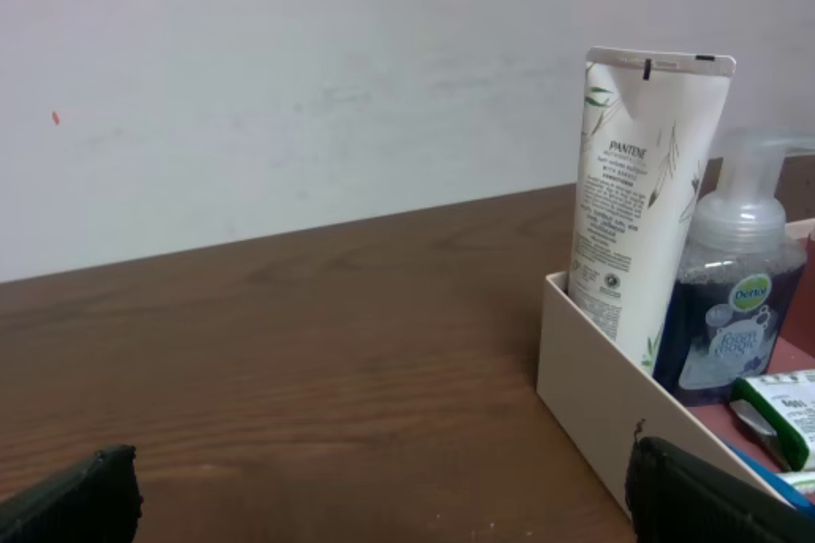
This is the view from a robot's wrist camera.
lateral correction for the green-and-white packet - right 23.2cm
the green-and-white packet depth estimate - 27.2cm
